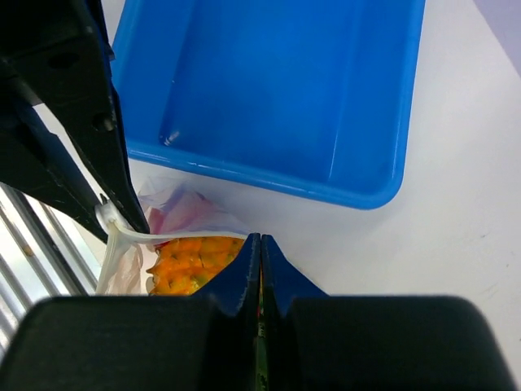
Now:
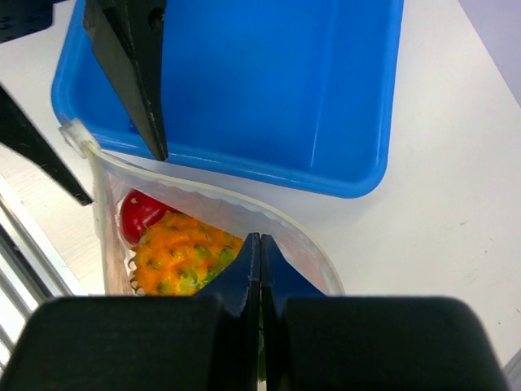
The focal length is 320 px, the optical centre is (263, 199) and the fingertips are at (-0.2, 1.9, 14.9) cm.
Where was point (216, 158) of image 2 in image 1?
[238, 169]
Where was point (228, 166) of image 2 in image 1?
[249, 177]
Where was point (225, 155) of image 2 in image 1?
[247, 167]
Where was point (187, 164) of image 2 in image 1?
[212, 174]
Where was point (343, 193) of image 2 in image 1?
[360, 204]
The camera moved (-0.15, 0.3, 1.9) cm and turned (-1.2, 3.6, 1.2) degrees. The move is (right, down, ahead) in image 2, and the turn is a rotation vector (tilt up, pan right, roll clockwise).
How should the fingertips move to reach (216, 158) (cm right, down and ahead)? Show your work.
In image 1: (238, 169)
Lens distortion: small
Without the rotation = (238, 169) rotated by (1.2, -3.6, -1.2) degrees = (217, 163)
Disparity in y = 163 - 158 = 5 px, too small to triangulate
Estimated depth ≈ 28.1 cm
Right of the camera = (x - centre x) * depth / focal length = (216 - 263) * 28.1 / 320 = -4.1 cm
Down from the camera = (y - centre y) * depth / focal length = (158 - 199) * 28.1 / 320 = -3.6 cm
From the fingertips = (right, down, depth) - fingertips = (-4.1, -3.6, 28.1) - (-0.2, 1.9, 14.9) = (-3.9, -5.5, 13.2) cm
Between the fingers? no
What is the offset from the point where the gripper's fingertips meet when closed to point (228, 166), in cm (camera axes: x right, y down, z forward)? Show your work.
In image 1: (249, 177)
Lens distortion: small
Without the rotation = (249, 177) rotated by (1.2, -3.6, -1.2) degrees = (228, 171)
Disparity in y = 171 - 166 = 5 px, too small to triangulate
Estimated depth ≈ 28.4 cm
Right of the camera = (x - centre x) * depth / focal length = (228 - 263) * 28.4 / 320 = -3.1 cm
Down from the camera = (y - centre y) * depth / focal length = (166 - 199) * 28.4 / 320 = -2.9 cm
From the fingertips = (right, down, depth) - fingertips = (-3.1, -2.9, 28.4) - (-0.2, 1.9, 14.9) = (-2.9, -4.8, 13.5) cm
Between the fingers? no
